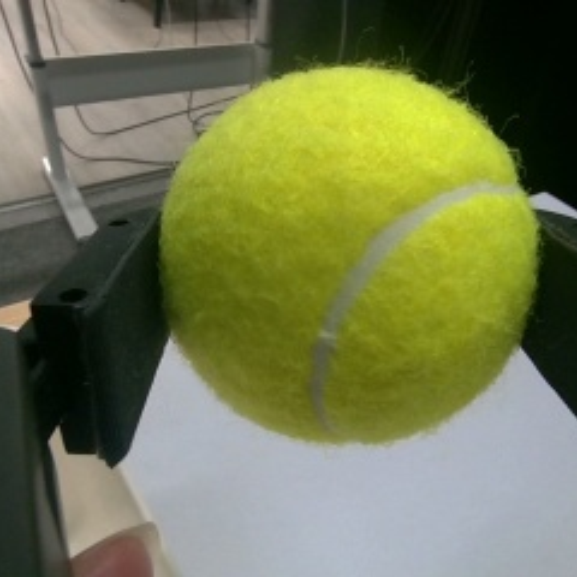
Find the true width of the fuzzy yellow-green tennis ball located at (347, 239).
About 6.7 centimetres
What's the z-distance of the fuzzy yellow-green tennis ball located at (347, 239) from the camera?
About 7.8 centimetres
